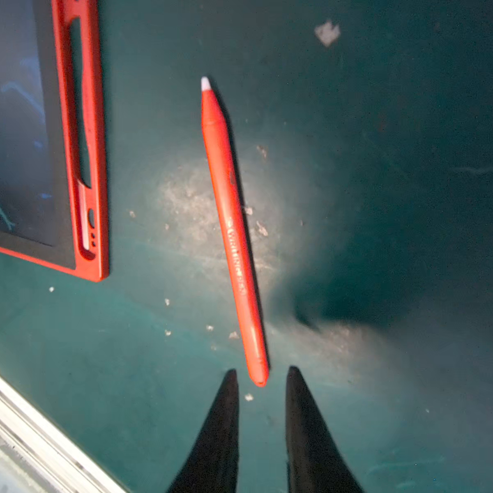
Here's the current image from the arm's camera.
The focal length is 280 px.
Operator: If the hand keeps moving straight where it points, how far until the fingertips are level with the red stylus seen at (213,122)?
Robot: It's 38 mm.
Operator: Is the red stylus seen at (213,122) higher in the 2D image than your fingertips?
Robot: Yes.
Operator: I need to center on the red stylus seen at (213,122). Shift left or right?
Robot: Left, no doubt.
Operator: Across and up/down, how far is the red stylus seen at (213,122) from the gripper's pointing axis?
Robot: It's 16 mm left and 77 mm up in the gripper's frame.
